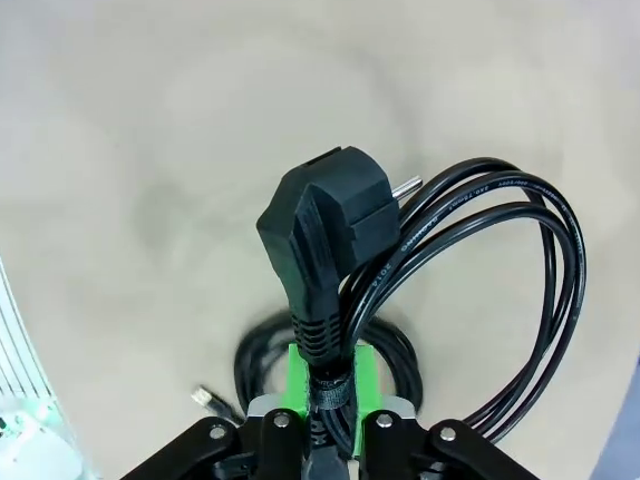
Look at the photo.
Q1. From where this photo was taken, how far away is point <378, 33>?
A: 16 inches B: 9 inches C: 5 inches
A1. B

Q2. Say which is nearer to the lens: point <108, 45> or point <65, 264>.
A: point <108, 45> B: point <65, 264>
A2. A

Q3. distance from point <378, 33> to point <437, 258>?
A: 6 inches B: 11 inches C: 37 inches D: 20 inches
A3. A

